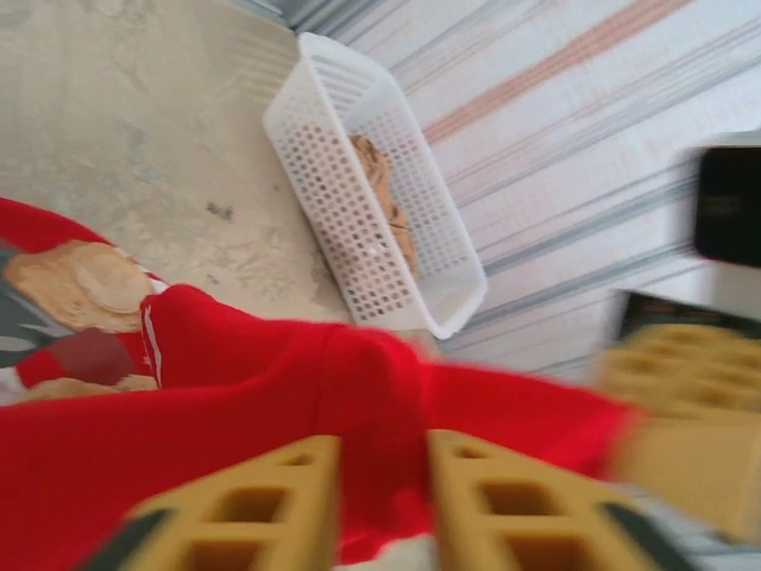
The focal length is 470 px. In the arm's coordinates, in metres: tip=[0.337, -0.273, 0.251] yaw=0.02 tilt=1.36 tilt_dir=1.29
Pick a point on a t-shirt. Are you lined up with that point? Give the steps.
T-shirt: at (239, 406)
Where the gripper would land if lowered straight down: left of the picture
Offset right in the picture ≈ -0.002 m
Offset up in the picture ≈ 0.023 m
Picture right, in the arm's axes = (cos(yaw), sin(yaw)) = (cos(0.02), sin(0.02)) = (1.000, 0.020)
Picture up, in the arm's axes = (-sin(yaw), cos(yaw)) = (-0.020, 1.000)
Move = offset right * picture right + offset up * picture up = -0.002 * (1.000, 0.020) + 0.023 * (-0.020, 1.000) = (-0.002, 0.023) m
Target = tip + move = (0.337, -0.273) + (-0.002, 0.023) = (0.335, -0.250) m
Distance to move = sqrt((-0.002)^2 + 0.023^2) = 0.023 m
Lined up (within 0.02 m)? 0.023 >= 0.02, so no
